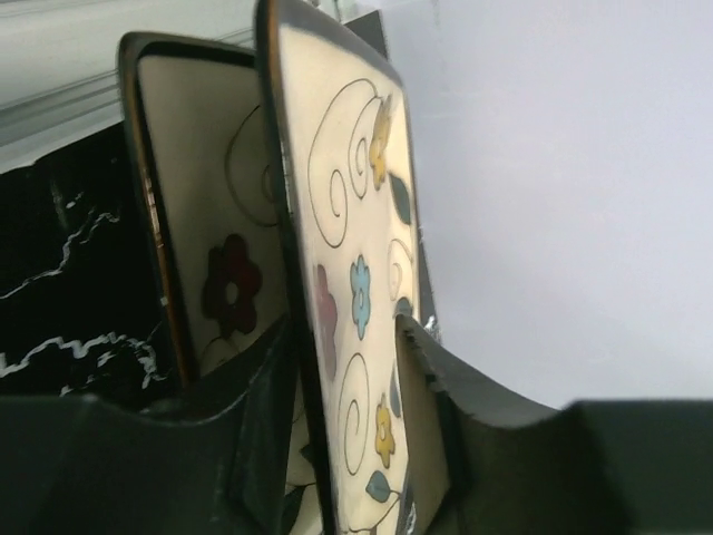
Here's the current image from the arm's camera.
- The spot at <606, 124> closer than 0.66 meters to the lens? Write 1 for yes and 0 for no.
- 1
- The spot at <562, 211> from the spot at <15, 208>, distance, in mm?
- Approximately 327 millimeters.
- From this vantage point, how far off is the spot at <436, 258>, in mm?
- Approximately 403 millimeters.
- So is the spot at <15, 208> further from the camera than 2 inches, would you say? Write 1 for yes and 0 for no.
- 1
